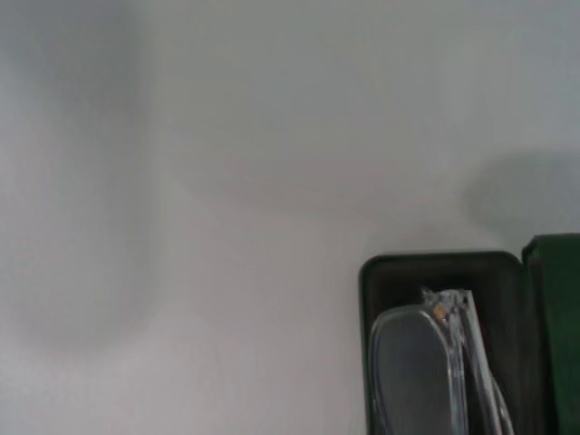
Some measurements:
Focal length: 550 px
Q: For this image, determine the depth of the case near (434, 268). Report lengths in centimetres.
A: 22.7 centimeters.
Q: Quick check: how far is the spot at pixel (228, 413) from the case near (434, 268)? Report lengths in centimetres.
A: 10.7 centimeters.
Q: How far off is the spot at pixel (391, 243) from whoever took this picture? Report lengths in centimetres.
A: 24.4 centimeters.
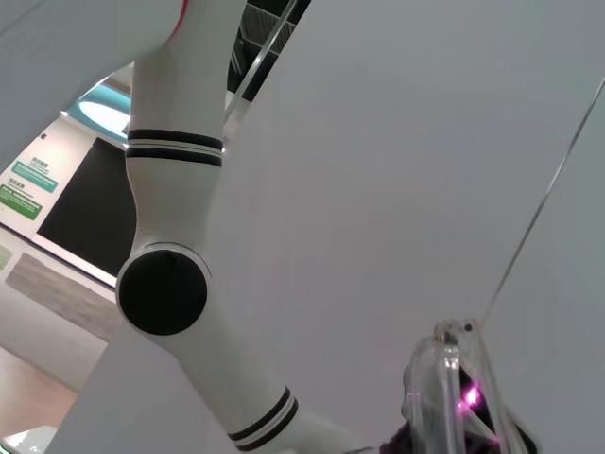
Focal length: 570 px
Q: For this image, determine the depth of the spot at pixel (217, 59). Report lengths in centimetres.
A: 37.6 centimeters.
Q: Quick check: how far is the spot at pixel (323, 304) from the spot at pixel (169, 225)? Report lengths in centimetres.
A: 36.2 centimeters.
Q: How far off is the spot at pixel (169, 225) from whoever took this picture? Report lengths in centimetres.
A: 38.4 centimeters.
